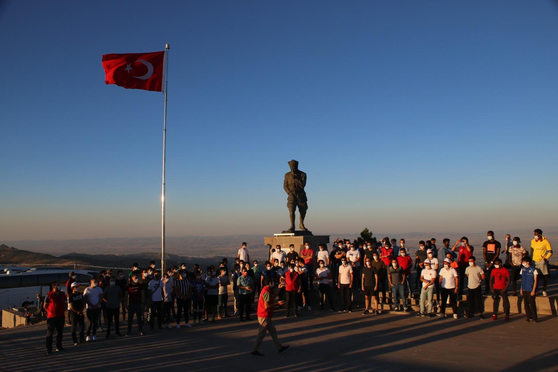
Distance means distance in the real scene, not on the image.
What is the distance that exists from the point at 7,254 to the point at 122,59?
65.7 meters

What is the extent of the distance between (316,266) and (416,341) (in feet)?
30.3

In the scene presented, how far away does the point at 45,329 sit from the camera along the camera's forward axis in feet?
40.4

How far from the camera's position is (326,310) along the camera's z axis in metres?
13.4

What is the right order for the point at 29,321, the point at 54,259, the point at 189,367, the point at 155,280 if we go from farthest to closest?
the point at 54,259 > the point at 29,321 > the point at 155,280 > the point at 189,367

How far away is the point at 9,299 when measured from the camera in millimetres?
21312

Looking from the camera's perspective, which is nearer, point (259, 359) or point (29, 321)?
point (259, 359)

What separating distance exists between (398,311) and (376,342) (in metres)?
3.50

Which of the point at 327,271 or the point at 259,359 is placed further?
the point at 327,271

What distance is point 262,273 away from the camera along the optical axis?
13.9 meters

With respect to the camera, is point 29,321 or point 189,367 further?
point 29,321

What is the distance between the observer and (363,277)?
483 inches

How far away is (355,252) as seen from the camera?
14.0 meters

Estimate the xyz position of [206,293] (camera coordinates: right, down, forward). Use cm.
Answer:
(-213, 316, 1217)

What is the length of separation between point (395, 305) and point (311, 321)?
255cm

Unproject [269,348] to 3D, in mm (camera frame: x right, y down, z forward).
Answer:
(-206, 3480, 8914)

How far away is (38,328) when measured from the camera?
498 inches

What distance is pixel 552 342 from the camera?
8.37 meters

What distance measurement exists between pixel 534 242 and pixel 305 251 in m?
7.02

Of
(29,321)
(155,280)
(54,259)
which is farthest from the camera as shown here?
(54,259)

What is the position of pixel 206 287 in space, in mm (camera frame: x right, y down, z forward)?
(-2101, 2946, 12109)

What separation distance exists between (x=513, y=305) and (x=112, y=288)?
10.8m

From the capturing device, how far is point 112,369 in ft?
25.9
